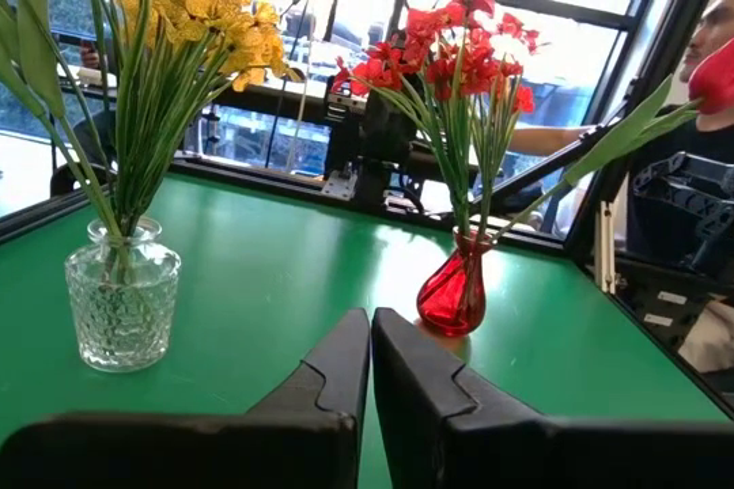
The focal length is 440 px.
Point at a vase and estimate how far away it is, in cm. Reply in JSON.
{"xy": [123, 270], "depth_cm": 30.0}
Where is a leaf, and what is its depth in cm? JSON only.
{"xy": [37, 53], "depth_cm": 24.6}
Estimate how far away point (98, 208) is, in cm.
29.6
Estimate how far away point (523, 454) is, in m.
0.038
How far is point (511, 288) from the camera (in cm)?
60.5
